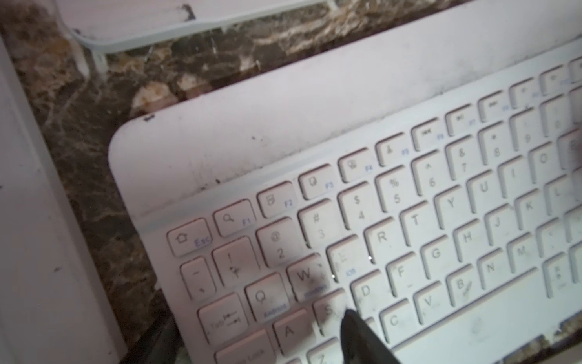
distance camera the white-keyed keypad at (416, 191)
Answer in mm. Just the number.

113

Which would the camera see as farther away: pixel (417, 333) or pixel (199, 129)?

pixel (417, 333)

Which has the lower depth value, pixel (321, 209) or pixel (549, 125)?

pixel (321, 209)

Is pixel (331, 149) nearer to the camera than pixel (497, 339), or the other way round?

pixel (331, 149)

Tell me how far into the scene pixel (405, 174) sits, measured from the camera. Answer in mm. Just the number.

111

